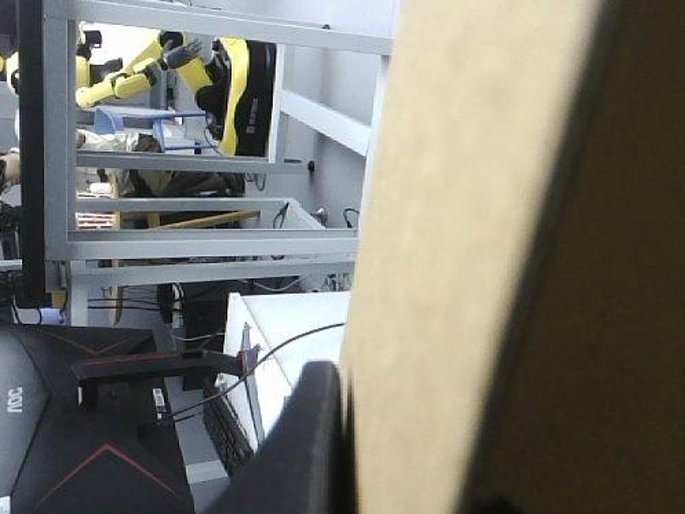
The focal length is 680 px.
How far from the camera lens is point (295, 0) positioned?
2846 millimetres

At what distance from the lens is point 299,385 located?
10.6cm

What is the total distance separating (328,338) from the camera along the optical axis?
1.60 meters

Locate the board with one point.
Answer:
(572,211)

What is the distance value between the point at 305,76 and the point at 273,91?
199 mm

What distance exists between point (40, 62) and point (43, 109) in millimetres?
101

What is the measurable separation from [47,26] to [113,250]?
534mm

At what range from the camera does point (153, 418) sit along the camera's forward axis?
1.49m

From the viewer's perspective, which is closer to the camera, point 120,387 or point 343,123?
point 120,387

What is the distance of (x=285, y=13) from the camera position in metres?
2.95

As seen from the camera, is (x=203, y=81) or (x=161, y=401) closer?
(x=161, y=401)

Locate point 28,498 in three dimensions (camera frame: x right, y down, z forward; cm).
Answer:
(-56.5, 43.4, 126.0)

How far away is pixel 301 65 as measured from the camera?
9.486 ft

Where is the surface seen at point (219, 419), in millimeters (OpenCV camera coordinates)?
(-325, 431, 1831)

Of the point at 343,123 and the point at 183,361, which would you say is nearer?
the point at 183,361

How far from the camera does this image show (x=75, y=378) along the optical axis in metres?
1.55

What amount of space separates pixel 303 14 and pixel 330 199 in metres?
0.78

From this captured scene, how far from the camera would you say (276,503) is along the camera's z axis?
75 mm
